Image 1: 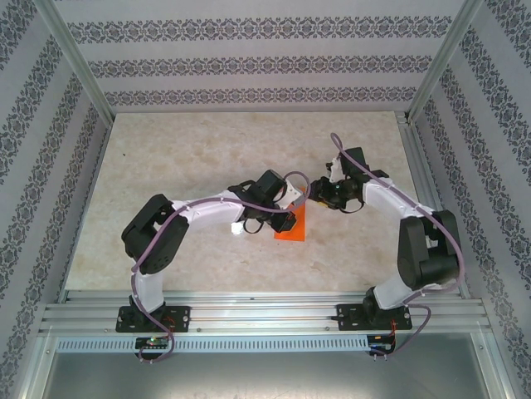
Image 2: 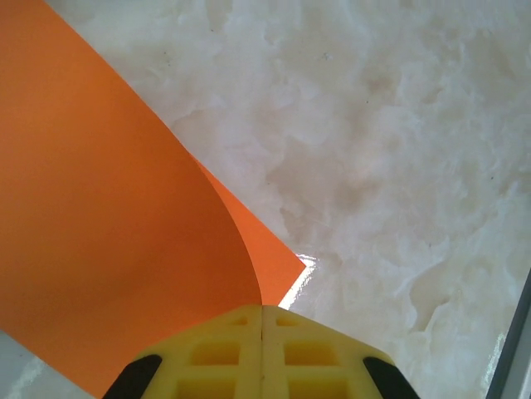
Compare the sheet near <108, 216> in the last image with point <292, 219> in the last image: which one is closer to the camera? The sheet near <108, 216> in the last image
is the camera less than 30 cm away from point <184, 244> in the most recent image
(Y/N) Y
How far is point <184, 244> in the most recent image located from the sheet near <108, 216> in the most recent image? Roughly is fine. About 3 cm
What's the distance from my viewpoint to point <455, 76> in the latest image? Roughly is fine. About 23 cm
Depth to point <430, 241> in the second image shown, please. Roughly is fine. About 20 cm
